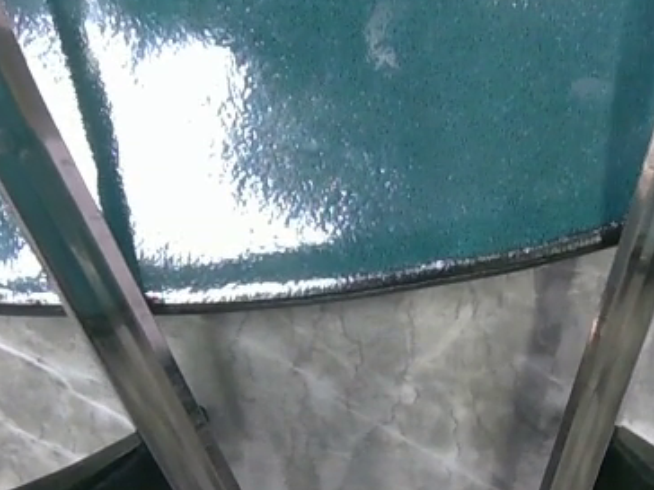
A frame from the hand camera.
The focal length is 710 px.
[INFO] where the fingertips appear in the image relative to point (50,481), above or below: above
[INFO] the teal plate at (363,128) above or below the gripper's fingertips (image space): above
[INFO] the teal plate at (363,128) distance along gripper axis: 0.02 m
